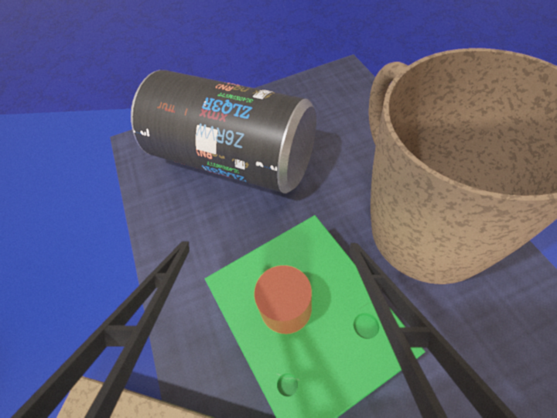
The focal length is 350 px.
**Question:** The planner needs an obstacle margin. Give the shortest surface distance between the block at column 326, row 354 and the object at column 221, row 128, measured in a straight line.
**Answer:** 0.03 m

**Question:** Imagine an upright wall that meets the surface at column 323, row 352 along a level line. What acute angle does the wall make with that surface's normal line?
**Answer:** 0 deg

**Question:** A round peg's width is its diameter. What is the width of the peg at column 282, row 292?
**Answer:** 0.03 m

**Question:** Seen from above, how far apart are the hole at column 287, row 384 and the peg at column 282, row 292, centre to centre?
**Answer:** 0.04 m

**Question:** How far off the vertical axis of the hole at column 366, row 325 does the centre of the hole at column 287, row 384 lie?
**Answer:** 0.05 m

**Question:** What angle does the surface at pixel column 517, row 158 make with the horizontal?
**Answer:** 86 deg

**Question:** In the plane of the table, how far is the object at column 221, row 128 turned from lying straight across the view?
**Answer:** 22 deg

